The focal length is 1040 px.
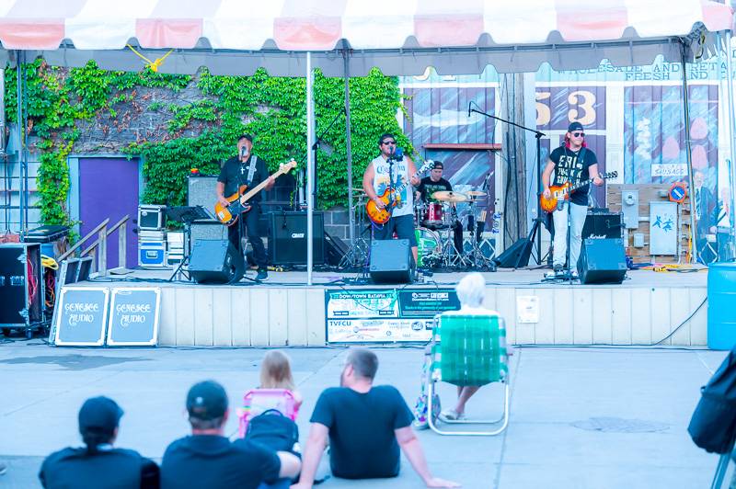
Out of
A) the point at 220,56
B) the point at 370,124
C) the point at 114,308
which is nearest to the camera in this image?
the point at 114,308

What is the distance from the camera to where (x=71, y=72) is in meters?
17.9

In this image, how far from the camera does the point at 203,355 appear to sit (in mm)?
11266

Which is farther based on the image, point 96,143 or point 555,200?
point 96,143

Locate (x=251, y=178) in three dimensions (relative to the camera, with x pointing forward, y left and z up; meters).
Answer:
(13.70, 1.53, 0.87)

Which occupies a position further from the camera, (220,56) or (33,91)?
(33,91)

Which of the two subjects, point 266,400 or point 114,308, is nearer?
point 266,400

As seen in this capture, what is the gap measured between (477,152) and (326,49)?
6.65 m

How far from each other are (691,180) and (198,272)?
226 inches

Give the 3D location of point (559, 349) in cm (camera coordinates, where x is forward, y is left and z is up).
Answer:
(1122, -207, -114)

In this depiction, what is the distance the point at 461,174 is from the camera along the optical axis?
1686 centimetres

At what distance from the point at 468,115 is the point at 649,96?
2.91 m

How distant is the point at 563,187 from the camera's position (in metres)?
12.9

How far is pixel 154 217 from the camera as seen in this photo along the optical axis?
658 inches

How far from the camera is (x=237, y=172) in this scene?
1376cm

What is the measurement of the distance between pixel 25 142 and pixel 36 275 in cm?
163

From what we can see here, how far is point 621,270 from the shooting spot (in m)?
11.1

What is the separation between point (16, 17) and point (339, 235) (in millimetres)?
7612

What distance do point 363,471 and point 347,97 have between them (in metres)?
8.56

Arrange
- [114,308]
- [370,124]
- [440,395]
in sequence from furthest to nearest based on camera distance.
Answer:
[370,124] → [114,308] → [440,395]

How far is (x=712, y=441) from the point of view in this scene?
15.4ft

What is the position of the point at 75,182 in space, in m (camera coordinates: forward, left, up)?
(17.92, 5.03, 1.07)

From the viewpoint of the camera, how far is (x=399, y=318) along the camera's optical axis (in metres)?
11.5
